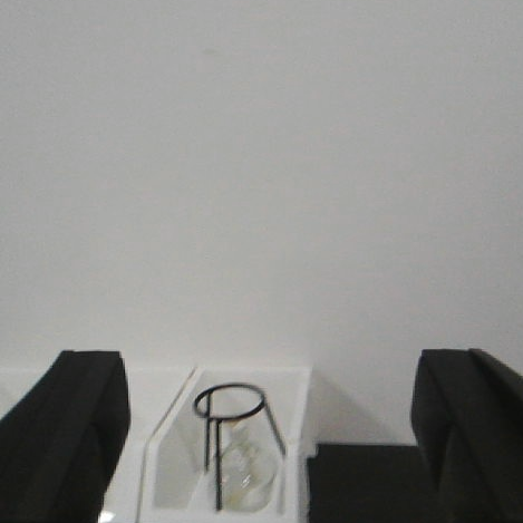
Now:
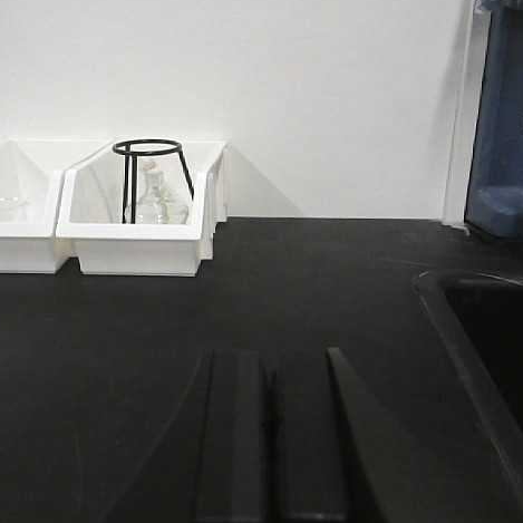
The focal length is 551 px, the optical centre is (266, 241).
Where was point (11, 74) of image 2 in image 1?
[97, 306]
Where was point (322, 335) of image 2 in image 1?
out of view
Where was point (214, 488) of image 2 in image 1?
on the gripper
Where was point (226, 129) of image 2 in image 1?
[311, 353]
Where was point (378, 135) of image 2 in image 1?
hidden
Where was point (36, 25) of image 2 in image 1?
[121, 262]
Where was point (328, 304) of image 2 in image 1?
out of view
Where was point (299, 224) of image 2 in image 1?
[396, 458]
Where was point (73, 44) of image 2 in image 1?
[156, 278]
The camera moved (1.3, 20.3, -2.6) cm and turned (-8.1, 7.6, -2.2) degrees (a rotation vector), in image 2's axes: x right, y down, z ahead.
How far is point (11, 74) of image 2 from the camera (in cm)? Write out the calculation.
Same point in image 1: (97, 306)
Lens distortion: small
Corrected for the turn = (97, 306) rotated by (8.1, -7.6, 2.2) degrees = (13, 221)
Parallax in y = 221 − 74 = 147 px
Pixels from centre = 221 − 241 = -20 px
Depth = (focal length × move down − pixels from centre × move ahead) / parallax = (551 × 20.3 − (-20) × (-2.6)) / 147 = (11185.3 − 52) / 147 = 11133.3 / 147 = 75.7 cm
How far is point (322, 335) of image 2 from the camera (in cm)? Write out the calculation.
Same point in image 1: out of view, so can't triangulate
Estimated depth ≈ 50.6 cm
